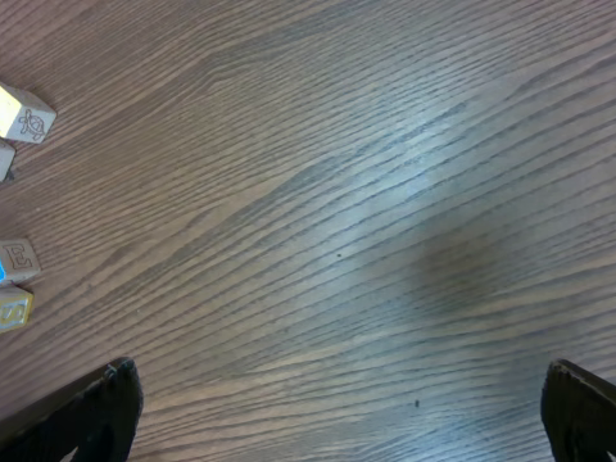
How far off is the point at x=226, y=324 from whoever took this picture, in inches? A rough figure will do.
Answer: 12 in
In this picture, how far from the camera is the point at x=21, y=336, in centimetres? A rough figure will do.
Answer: 36 cm
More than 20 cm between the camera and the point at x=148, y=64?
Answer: yes
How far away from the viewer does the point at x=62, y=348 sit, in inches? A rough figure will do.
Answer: 14 in
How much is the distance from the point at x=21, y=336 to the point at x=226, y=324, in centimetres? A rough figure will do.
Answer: 19 cm
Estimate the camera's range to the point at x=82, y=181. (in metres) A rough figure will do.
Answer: 0.34 m
